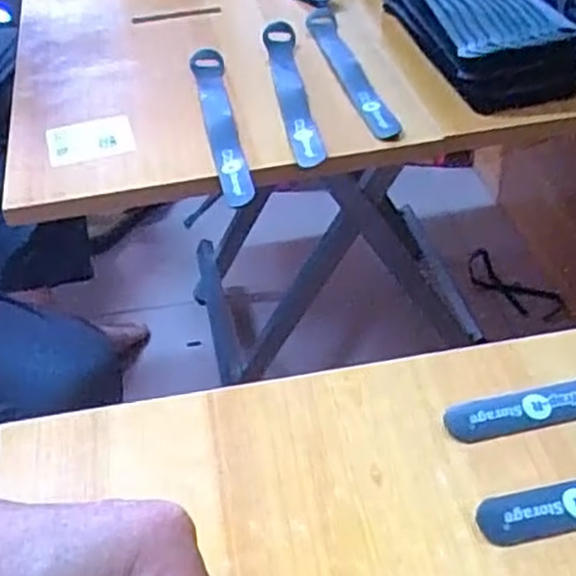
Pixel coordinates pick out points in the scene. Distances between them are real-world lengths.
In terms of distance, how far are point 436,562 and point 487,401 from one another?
0.269 feet

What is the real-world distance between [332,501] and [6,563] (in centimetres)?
14.0

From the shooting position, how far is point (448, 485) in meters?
0.313

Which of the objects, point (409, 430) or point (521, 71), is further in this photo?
point (521, 71)

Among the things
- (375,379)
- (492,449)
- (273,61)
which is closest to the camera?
(492,449)

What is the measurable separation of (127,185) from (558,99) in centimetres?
32.0

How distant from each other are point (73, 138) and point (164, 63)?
12.5 cm

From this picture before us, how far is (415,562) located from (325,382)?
9.8 centimetres

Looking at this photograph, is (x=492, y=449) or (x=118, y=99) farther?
(x=118, y=99)

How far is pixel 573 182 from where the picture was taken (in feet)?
4.096

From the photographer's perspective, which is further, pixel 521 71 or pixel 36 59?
pixel 36 59

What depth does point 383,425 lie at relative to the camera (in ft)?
1.103

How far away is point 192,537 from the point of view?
0.230m

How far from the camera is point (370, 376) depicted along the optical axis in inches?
14.18

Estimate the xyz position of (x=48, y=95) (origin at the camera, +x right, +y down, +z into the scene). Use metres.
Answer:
(-0.192, -0.155, 0.590)

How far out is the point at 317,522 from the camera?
0.993ft

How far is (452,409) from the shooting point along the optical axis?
0.337 meters

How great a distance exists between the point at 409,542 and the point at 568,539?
0.208ft

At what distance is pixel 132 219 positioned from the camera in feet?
4.151

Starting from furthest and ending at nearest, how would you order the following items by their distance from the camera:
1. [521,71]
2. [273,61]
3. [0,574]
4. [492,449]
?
1. [273,61]
2. [521,71]
3. [492,449]
4. [0,574]

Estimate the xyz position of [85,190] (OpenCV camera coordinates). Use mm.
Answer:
(-132, -64, 479)

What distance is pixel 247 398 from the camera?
0.353 metres

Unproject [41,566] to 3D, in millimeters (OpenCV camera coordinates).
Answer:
(-73, 83, 216)
